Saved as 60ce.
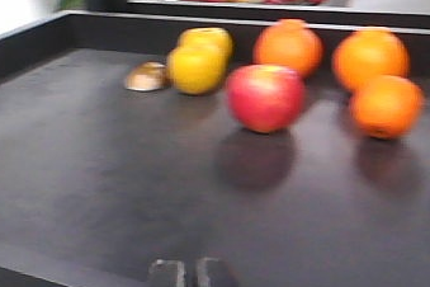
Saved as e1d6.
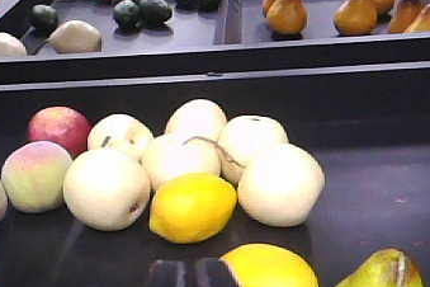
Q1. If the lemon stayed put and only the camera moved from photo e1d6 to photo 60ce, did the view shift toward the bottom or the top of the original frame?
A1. the bottom

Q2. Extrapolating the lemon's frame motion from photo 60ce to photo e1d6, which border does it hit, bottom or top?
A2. bottom

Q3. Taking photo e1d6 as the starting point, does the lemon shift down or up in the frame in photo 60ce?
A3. up

